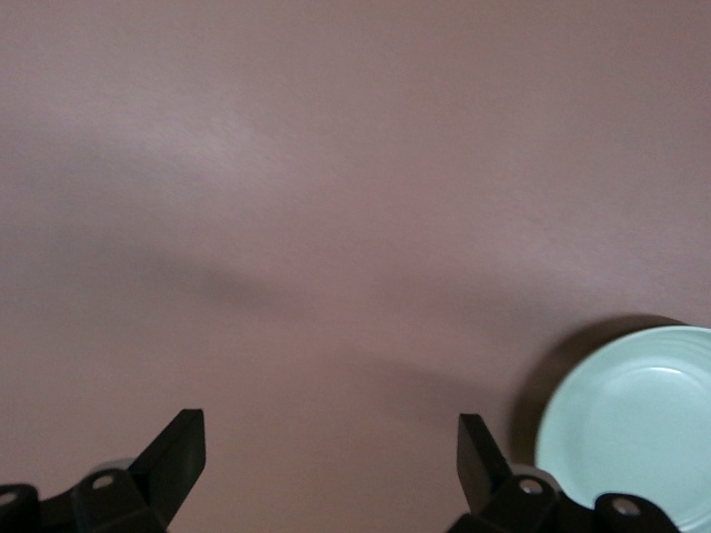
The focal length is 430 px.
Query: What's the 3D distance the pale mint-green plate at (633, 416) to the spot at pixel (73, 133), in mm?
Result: roughly 488 millimeters
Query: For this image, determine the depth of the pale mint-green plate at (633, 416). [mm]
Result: It's roughly 336 millimeters from the lens.
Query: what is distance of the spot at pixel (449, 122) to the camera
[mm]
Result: 320 millimeters from the camera.
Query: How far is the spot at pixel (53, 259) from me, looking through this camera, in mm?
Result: Close to 339 millimeters.
